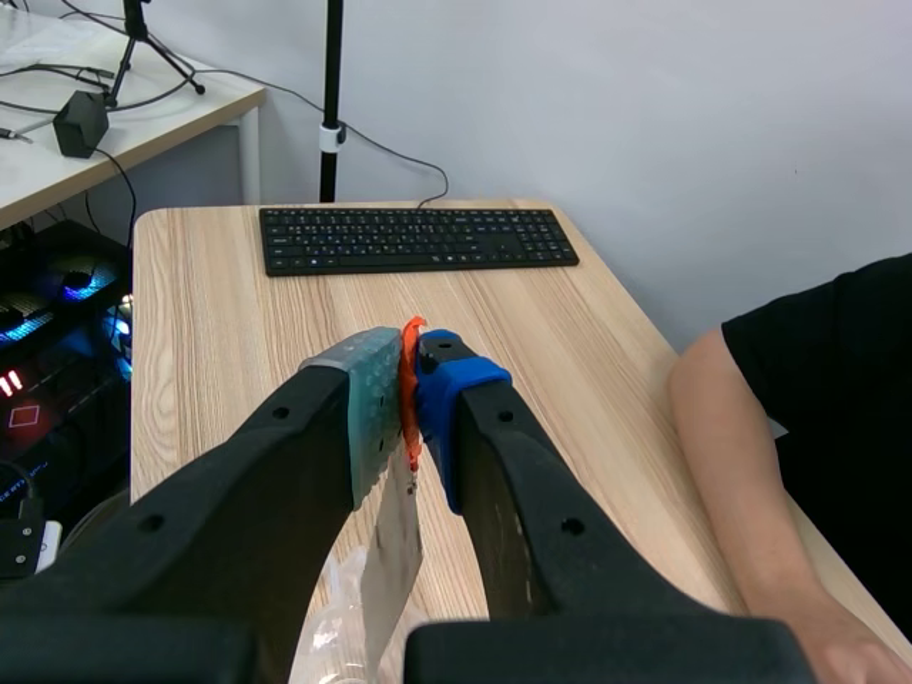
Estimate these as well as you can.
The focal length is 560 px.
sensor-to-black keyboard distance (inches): 26.7
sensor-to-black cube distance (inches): 27.4
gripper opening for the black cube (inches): 2.7
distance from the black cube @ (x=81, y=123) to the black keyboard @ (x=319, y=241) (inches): 13.6
